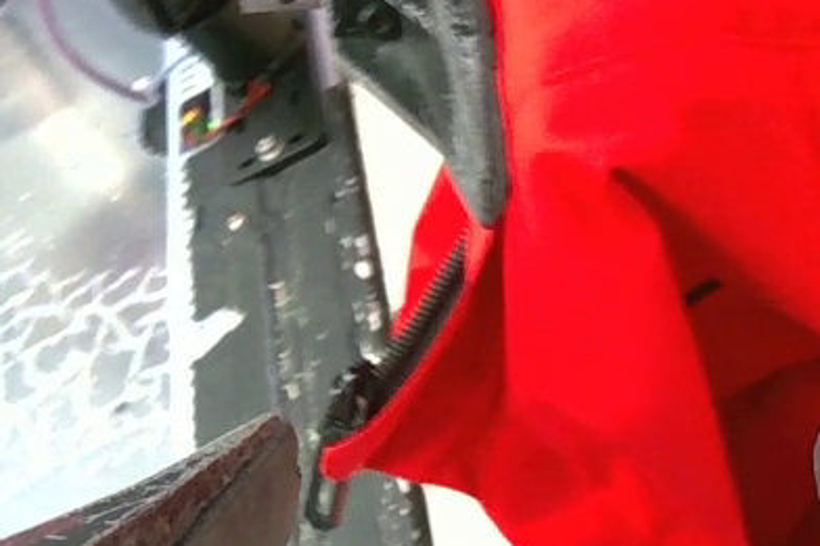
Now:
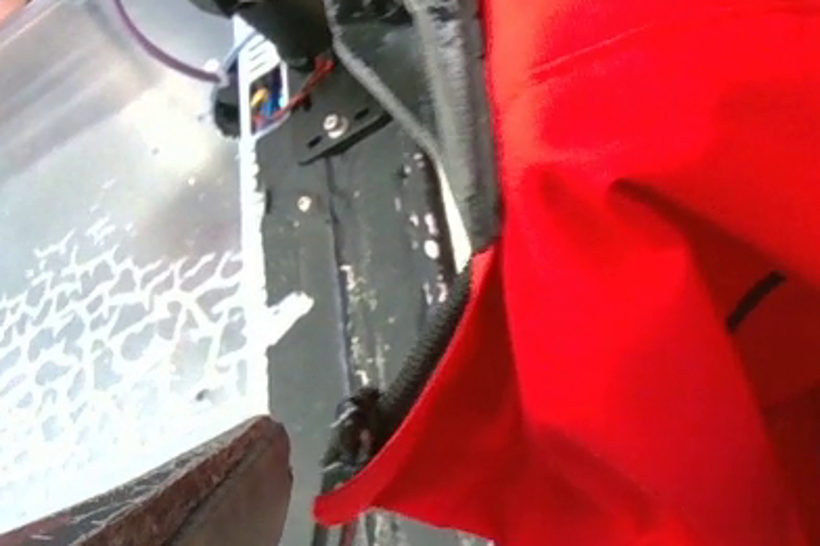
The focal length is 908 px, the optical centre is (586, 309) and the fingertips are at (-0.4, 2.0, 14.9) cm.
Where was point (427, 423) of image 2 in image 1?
[422, 387]
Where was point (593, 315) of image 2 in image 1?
[569, 287]
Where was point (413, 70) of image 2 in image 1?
[409, 79]
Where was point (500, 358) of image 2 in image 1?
[489, 327]
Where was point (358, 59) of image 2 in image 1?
[357, 67]
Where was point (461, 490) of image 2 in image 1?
[443, 451]
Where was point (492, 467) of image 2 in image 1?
[472, 430]
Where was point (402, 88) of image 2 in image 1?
[402, 94]
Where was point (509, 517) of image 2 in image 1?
[481, 477]
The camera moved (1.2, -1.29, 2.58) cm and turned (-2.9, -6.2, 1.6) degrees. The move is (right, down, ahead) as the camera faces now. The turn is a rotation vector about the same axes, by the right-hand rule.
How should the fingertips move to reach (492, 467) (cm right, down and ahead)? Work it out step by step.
Match in image 1: (472, 430)
Lens distortion: small
Without the rotation = (472, 430) rotated by (2.9, 6.2, -1.6) degrees = (574, 384)
Parallax in y = 384 − 467 = -83 px
Pixels from centre = 384 − 309 = 75 px
Depth = (focal length × move down − pixels from centre × move ahead) / parallax = (908 × (-1.29) − 75 × 2.58) / (-83) = (-1171.32 − 193.5) / (-83) = -1364.82 / (-83) = 16.4 cm
Right of the camera = (x − centre x) × depth / focal length = (492 − 586) × 16.4 / 908 = -1.7 cm
Down from the camera = (y − centre y) × depth / focal length = (467 − 309) × 16.4 / 908 = 2.9 cm
From the fingertips = (right, down, depth) − fingertips = (-1.7, 2.9, 16.4) − (-0.4, 2.0, 14.9) = (-1.3, 0.9, 1.5) cm
Between the fingers? maybe
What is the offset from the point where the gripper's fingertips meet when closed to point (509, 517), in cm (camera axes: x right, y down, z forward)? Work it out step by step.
Match in image 1: (481, 477)
Lens distortion: small
Without the rotation = (481, 477) rotated by (2.9, 6.2, -1.6) degrees = (584, 430)
Parallax in y = 430 − 517 = -87 px
Pixels from centre = 430 − 309 = 121 px
Depth = (focal length × move down − pixels from centre × move ahead) / parallax = (908 × (-1.29) − 121 × 2.58) / (-87) = (-1171.32 − 312.18) / (-87) = -1483.5 / (-87) = 17.1 cm
Right of the camera = (x − centre x) × depth / focal length = (509 − 586) × 17.1 / 908 = -1.5 cm
Down from the camera = (y − centre y) × depth / focal length = (517 − 309) × 17.1 / 908 = 3.9 cm
From the fingertips = (right, down, depth) − fingertips = (-1.5, 3.9, 17.1) − (-0.4, 2.0, 14.9) = (-1.1, 1.9, 2.2) cm
Between the fingers? no
